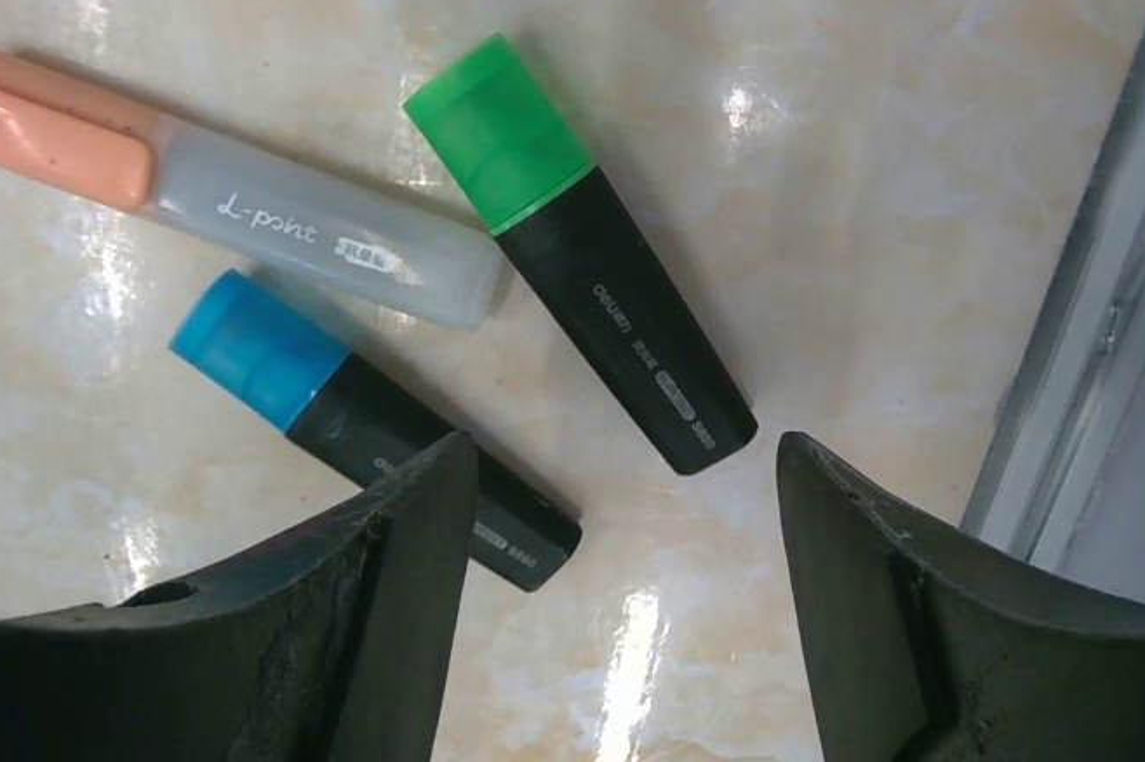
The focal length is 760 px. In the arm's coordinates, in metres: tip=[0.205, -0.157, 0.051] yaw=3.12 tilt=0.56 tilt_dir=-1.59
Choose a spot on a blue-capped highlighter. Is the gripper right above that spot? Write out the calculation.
Blue-capped highlighter: at (340, 409)
Where the gripper would land: (628, 400)
Gap right in the picture ≈ -0.066 m
Gap up in the picture ≈ -0.002 m
Picture right, in the arm's axes = (cos(yaw), sin(yaw)) = (cos(3.12), sin(3.12)) = (-1.000, 0.022)
Picture up, in the arm's axes = (-sin(yaw), cos(yaw)) = (-0.022, -1.000)
Move = gap right × picture right + gap up × picture up = -0.066 × (-1.000, 0.022) + (-0.002) × (-0.022, -1.000) = (0.066, 0.001) m
Goal = tip + move = (0.205, -0.157) + (0.066, 0.001) = (0.271, -0.156) m
Distance to move = √(0.066² + 0.001²) = 0.066 m
Lined up (within 0.02 m)? 0.066 ≥ 0.02, so no
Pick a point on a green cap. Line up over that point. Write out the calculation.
Green cap: at (514, 157)
Where the gripper would land: (628, 400)
Gap right in the picture ≈ -0.023 m
Gap up in the picture ≈ 0.055 m
Picture right, in the arm's axes = (cos(yaw), sin(yaw)) = (cos(3.12), sin(3.12)) = (-1.000, 0.022)
Picture up, in the arm's axes = (-sin(yaw), cos(yaw)) = (-0.022, -1.000)
Move = gap right × picture right + gap up × picture up = -0.023 × (-1.000, 0.022) + 0.055 × (-0.022, -1.000) = (0.022, -0.056) m
Goal = tip + move = (0.205, -0.157) + (0.022, -0.056) = (0.227, -0.213) m
Distance to move = √(0.022² + (-0.056)²) = 0.060 m
Lined up before the move (within 0.02 m)? 0.060 ≥ 0.02, so no
